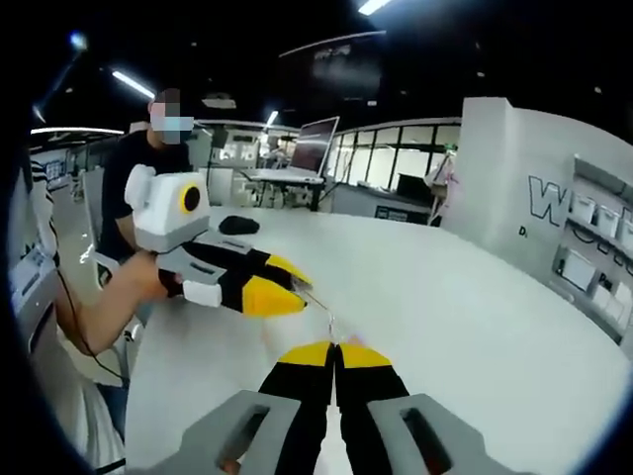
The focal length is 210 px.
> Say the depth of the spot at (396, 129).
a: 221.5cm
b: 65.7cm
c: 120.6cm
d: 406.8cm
d
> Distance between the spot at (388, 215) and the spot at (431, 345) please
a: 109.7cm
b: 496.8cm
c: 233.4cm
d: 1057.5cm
c
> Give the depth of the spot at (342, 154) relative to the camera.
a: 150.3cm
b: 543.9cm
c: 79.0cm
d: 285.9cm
b
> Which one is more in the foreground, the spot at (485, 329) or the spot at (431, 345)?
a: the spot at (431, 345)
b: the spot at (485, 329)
a
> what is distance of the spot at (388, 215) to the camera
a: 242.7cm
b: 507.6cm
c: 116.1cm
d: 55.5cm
a
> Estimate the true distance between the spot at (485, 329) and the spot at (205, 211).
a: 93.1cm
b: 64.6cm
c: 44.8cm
c
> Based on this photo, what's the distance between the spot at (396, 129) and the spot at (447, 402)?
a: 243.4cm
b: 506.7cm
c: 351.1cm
b
